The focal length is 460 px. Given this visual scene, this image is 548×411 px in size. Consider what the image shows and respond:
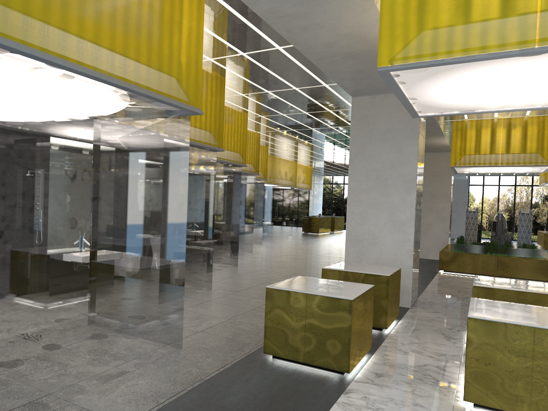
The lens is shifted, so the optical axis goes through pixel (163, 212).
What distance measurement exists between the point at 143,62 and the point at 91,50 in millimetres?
988

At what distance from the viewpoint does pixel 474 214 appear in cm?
1930

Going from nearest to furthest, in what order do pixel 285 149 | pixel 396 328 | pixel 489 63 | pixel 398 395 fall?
pixel 489 63 → pixel 398 395 → pixel 396 328 → pixel 285 149

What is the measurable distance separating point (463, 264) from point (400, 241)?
839 cm

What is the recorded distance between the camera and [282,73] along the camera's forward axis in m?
12.0

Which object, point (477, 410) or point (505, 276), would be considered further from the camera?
point (505, 276)

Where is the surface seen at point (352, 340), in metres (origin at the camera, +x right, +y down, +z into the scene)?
(2.67, 1.81, 6.47)

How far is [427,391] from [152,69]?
18.8 feet

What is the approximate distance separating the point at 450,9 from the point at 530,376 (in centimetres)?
431

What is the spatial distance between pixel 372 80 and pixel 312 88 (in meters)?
3.08

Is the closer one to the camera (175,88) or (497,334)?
(497,334)

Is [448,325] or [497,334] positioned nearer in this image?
[497,334]

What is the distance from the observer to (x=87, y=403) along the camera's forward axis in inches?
212

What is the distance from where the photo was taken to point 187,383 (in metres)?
6.10

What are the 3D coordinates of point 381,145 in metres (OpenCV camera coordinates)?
(5.61, -1.72, 11.72)

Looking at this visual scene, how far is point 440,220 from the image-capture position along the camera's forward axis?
896 inches

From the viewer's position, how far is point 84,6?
525 centimetres

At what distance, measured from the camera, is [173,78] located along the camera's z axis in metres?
6.77

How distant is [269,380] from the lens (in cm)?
632

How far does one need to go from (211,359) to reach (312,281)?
222 cm

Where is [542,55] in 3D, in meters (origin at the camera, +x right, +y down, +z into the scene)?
(4.11, -1.70, 4.93)

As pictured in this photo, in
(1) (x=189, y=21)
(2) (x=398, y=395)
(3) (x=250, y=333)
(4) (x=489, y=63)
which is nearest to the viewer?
(4) (x=489, y=63)

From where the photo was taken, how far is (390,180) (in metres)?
11.6
